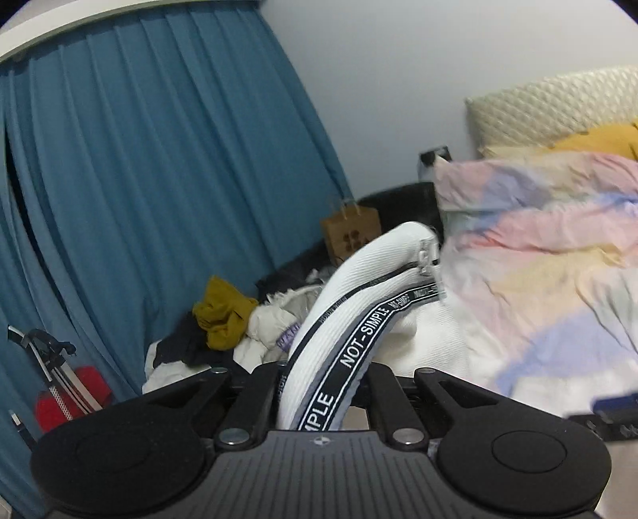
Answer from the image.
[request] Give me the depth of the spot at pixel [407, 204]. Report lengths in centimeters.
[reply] Its depth is about 139.8 cm.
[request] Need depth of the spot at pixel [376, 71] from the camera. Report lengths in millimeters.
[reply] Around 1227 mm.
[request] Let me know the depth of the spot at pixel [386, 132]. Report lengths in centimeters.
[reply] Depth: 141.4 cm.
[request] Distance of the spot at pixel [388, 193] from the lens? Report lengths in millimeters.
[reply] Estimated at 1496 mm.
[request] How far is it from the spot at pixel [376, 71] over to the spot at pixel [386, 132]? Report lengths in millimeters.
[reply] Roughly 342 mm.
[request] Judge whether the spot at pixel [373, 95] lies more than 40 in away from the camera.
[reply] yes
